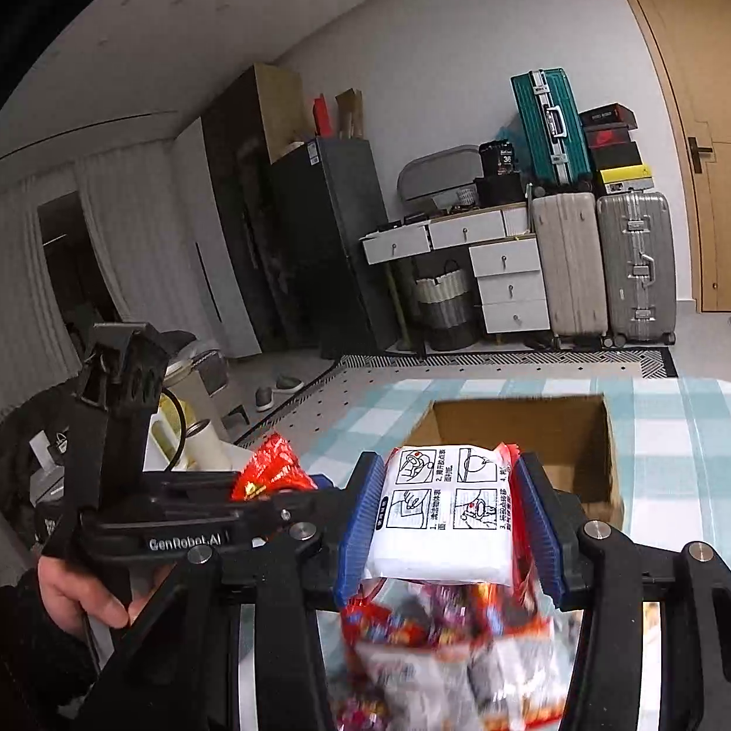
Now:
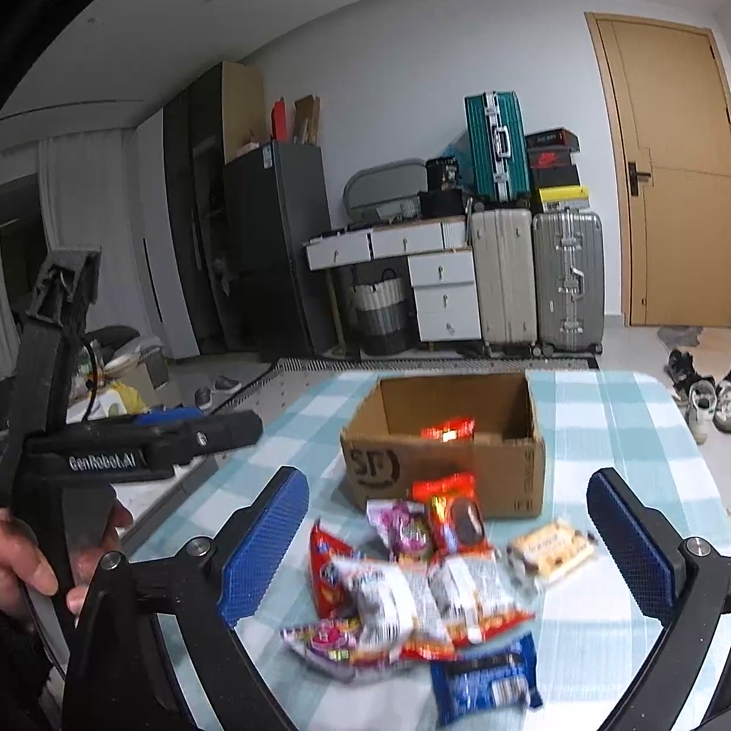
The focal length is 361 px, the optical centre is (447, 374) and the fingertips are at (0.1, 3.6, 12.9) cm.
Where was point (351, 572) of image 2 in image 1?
[377, 665]
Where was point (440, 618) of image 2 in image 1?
[478, 715]
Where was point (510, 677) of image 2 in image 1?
out of view
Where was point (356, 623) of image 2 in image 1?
[383, 709]
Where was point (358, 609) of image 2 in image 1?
[385, 701]
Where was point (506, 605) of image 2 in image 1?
[557, 698]
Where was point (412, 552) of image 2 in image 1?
[456, 628]
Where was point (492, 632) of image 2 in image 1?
[536, 722]
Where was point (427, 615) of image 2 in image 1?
[462, 714]
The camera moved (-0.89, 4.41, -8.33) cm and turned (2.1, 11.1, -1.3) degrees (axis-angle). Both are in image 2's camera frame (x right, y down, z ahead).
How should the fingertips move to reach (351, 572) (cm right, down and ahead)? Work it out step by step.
Same point in image 1: (377, 665)
Lens distortion: too large to triangulate
Depth by eye ≈ 24.4 cm
Right of the camera ≈ -7.5 cm
Down from the camera ≈ 15.5 cm
From the fingertips = (right, down, depth) - fingertips = (-7.5, 15.5, 24.4) - (0.1, 3.6, 12.9) = (-7.6, 11.9, 11.5) cm
Would closing now pinch that exact spot? no
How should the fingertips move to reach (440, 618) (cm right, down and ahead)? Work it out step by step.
Same point in image 1: (478, 715)
Lens distortion: too large to triangulate
Depth by eye ≈ 23.1 cm
Right of the camera ≈ -0.5 cm
Down from the camera ≈ 18.8 cm
From the fingertips = (right, down, depth) - fingertips = (-0.5, 18.8, 23.1) - (0.1, 3.6, 12.9) = (-0.6, 15.2, 10.2) cm
Would closing now pinch that exact spot? no
